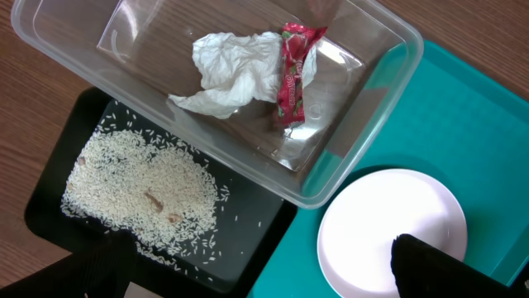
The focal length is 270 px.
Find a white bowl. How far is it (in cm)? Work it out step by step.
Pixel: (395, 203)
Edge pixels: (322, 269), (452, 195)
Apparent size = sqrt((452 - 322)**2 + (269 - 195)**2) = 150 px
True size ~ 19.2 cm
Distance = focal length * true size / apparent size = 270 * 19.2 / 150 = 34.6 cm
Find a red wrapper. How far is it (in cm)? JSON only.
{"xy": [300, 36], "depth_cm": 29.9}
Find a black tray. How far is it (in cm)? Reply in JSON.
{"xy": [254, 204], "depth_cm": 34.2}
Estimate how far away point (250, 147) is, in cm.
33.1
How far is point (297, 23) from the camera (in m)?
0.311
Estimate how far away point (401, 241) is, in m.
0.091
